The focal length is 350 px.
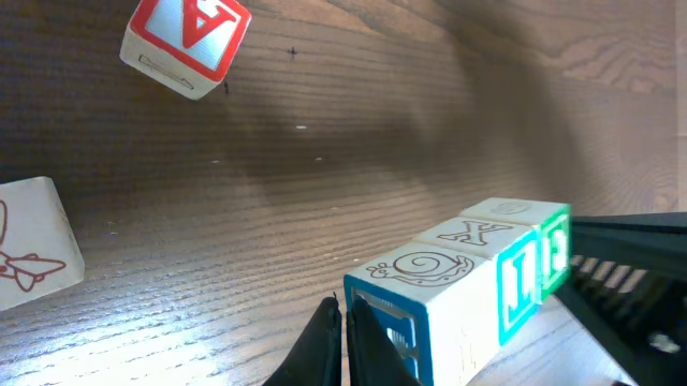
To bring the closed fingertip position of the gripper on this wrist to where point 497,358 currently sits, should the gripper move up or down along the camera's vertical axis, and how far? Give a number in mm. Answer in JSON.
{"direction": "down", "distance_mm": 100}

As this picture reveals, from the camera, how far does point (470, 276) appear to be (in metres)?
0.09

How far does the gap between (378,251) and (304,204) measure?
0.06 m

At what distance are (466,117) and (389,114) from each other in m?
0.08

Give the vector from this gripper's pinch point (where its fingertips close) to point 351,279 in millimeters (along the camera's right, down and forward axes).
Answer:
(3, -10, 0)

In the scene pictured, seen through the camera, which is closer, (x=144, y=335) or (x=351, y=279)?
(x=351, y=279)

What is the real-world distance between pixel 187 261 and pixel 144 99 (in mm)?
64

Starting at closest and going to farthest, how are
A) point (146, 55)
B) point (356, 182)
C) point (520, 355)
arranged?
point (146, 55) → point (356, 182) → point (520, 355)

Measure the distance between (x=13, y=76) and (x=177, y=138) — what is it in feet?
0.16

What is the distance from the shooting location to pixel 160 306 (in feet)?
0.43

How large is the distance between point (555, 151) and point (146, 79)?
0.34 metres

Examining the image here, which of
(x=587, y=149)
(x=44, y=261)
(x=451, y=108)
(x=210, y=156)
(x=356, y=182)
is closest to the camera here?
(x=44, y=261)

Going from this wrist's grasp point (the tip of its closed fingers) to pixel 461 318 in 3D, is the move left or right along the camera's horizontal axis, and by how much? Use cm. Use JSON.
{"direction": "right", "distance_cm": 2.9}

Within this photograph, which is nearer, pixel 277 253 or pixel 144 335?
pixel 144 335

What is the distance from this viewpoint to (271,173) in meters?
0.16

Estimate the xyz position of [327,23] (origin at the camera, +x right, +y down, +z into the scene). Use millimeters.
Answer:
(-9, -86, 176)

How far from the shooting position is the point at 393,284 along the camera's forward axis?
8.7cm

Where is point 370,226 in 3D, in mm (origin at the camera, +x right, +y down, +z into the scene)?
(14, 19, 196)

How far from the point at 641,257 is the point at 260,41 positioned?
0.17 m

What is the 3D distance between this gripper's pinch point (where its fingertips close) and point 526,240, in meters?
0.06

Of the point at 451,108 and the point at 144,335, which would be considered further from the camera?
the point at 451,108

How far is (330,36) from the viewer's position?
17.7 cm

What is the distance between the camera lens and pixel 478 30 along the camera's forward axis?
0.25 meters

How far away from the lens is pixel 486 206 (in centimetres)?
13.7

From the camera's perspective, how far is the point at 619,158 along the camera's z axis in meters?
0.45

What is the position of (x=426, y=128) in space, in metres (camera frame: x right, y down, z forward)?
(0.051, -0.041, 0.221)

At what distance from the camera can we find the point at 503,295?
0.10 meters
